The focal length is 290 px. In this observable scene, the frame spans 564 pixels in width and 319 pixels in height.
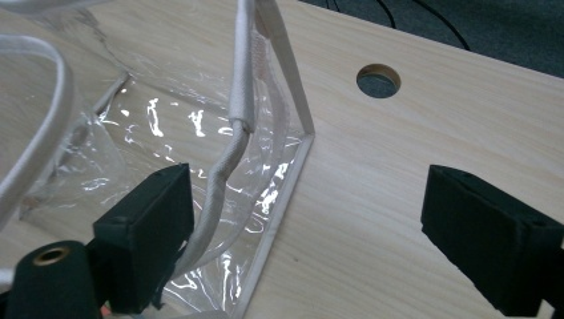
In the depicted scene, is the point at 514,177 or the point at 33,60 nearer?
the point at 514,177

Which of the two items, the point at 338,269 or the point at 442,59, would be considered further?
the point at 442,59

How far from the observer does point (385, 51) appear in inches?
13.82

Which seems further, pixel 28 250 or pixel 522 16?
pixel 522 16

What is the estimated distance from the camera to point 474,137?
0.973ft

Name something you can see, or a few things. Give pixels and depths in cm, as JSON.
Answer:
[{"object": "tabletop", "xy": [378, 80], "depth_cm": 34.3}]

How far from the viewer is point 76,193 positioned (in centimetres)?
29.8

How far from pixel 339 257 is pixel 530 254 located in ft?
0.674

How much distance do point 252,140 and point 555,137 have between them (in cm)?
30.9

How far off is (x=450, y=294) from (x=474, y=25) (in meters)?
1.392

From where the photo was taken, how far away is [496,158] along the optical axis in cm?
28.6

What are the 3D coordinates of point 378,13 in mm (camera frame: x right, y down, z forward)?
(432, -649, 1283)

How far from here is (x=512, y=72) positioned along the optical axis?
0.325 metres

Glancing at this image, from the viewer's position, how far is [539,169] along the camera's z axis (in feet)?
0.913

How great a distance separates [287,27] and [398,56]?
5.66 inches

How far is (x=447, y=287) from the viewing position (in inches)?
9.51

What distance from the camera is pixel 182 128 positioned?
322mm

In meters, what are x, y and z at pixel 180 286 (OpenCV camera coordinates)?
(-0.090, 0.113, 0.255)
